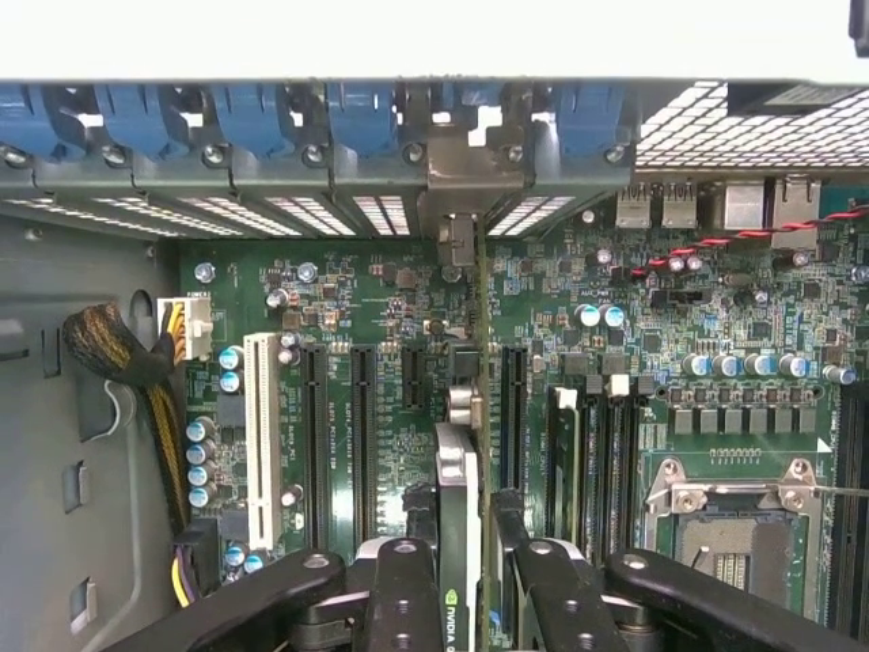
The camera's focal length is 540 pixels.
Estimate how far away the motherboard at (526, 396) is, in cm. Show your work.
True span ~ 27.7 cm
Edges: (186, 373), (841, 418)
Span in pixels = sqrt((841 - 186)**2 + (418 - 373)**2) = 657 px
Distance from the camera = focal length * true span / span in pixels = 540 * 27.7 / 657 = 22.8 cm
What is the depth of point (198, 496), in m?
0.217
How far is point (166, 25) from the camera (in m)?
0.066
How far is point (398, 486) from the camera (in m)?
0.225
